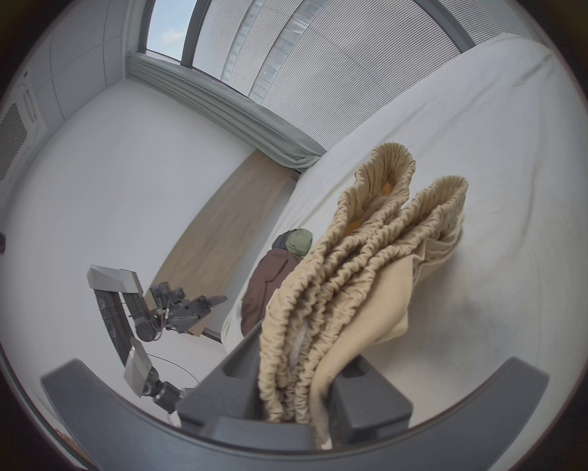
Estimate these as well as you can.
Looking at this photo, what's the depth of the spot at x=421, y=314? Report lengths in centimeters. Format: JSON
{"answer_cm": 15.6}
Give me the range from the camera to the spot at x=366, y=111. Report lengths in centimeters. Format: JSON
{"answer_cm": 86.3}
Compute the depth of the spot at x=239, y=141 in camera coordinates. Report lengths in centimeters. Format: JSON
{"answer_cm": 126.1}
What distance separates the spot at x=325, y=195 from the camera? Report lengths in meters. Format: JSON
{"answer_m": 0.627}
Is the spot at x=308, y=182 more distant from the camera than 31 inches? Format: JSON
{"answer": true}
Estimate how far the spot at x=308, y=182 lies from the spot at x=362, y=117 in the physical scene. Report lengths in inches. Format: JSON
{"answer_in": 25.0}
